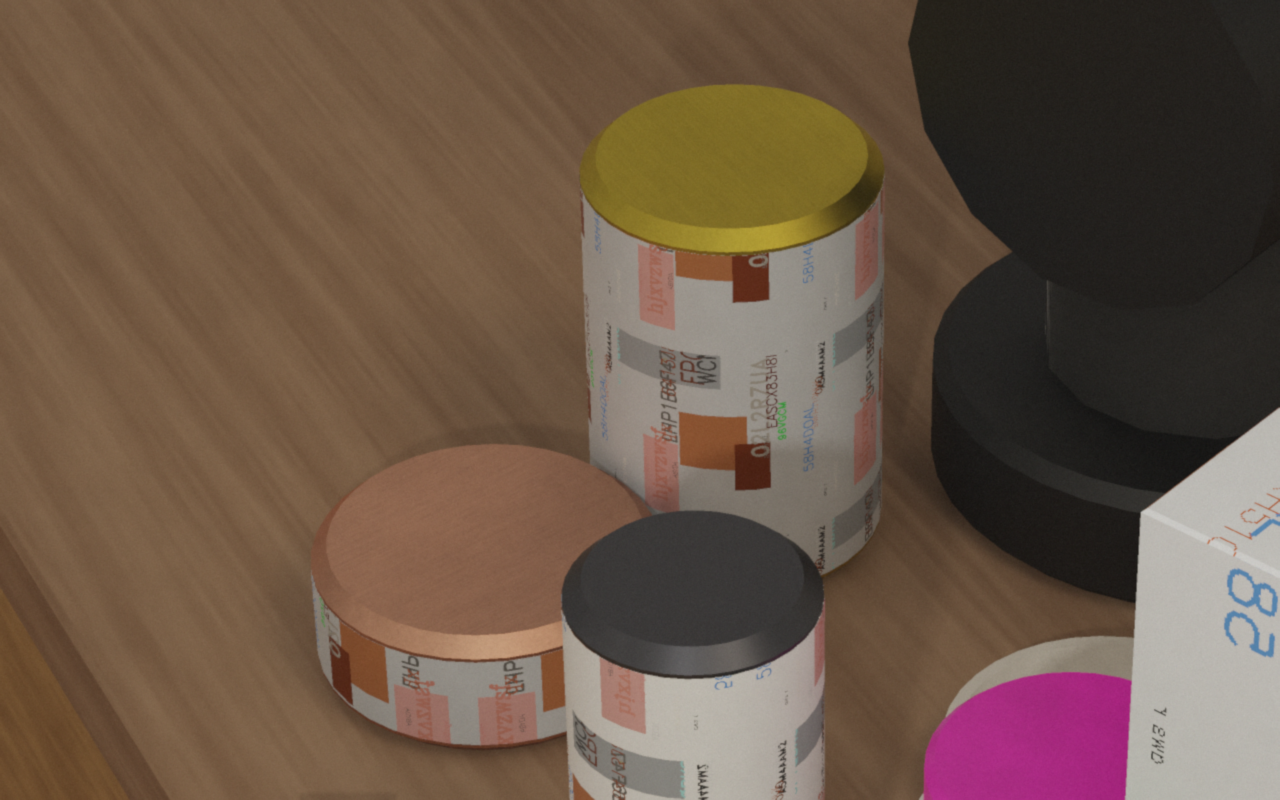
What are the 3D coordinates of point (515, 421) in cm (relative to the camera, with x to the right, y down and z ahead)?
(-3.3, 0.6, 114.0)

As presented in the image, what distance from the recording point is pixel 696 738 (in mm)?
853

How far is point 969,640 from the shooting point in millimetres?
1059

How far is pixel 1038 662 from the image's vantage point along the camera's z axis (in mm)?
1023

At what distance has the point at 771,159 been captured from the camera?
3.401 ft

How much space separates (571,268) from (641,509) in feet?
0.538

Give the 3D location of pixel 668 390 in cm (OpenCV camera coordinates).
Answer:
(0.7, -0.2, 103.8)

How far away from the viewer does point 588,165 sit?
104.0cm

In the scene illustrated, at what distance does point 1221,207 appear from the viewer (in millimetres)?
994

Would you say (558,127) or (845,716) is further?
(558,127)

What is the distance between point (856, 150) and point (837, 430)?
69mm

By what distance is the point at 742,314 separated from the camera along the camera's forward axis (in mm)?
1021

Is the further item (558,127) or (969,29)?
(558,127)

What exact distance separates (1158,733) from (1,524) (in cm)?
44.0

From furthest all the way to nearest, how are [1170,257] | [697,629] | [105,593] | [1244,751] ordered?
[105,593] → [1170,257] → [697,629] → [1244,751]

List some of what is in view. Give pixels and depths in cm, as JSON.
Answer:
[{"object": "can", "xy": [739, 311], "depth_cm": 102.1}]

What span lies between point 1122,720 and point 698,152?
0.739ft

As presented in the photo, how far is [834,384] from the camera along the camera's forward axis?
104.4 cm
